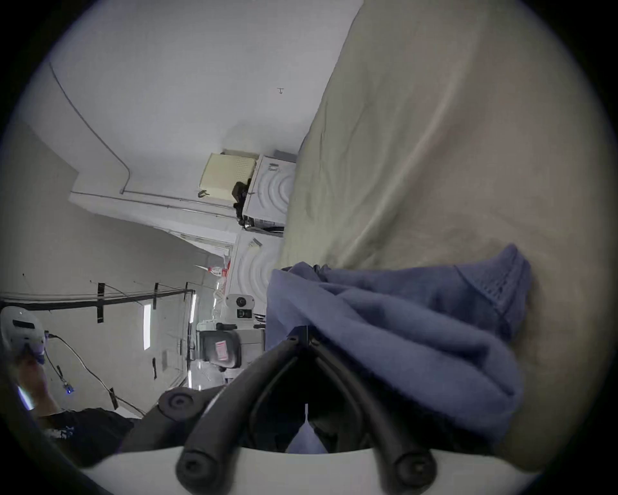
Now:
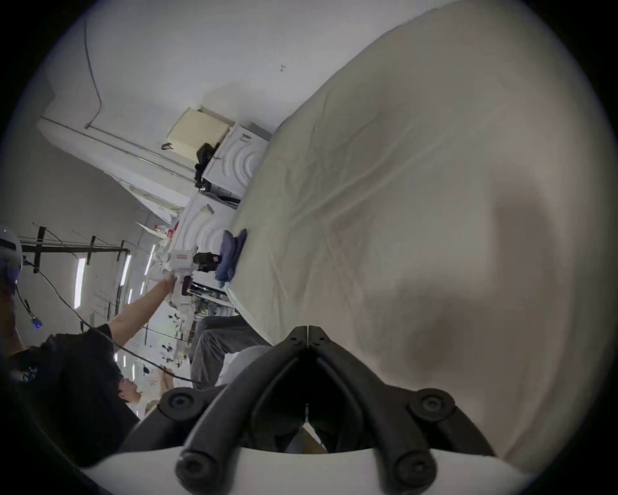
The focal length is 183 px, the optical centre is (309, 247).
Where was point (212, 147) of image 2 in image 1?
[245, 184]
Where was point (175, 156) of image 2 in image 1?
[214, 200]
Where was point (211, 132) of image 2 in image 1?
[241, 170]
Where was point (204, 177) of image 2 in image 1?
[244, 214]
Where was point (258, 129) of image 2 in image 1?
[283, 154]
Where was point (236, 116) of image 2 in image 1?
[258, 148]
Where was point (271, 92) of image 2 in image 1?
[281, 116]
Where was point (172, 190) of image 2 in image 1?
[221, 230]
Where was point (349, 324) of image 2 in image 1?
hidden
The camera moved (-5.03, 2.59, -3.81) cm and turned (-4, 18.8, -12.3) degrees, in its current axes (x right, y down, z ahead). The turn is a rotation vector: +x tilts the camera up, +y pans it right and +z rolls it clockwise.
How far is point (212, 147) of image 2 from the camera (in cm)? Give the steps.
Match in image 1: (245, 184)
Lens distortion: too large to triangulate
Estimated depth ≈ 118.9 cm
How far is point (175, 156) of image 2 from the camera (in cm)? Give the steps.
Match in image 1: (214, 200)
Lens distortion: too large to triangulate
Estimated depth ≈ 155.6 cm
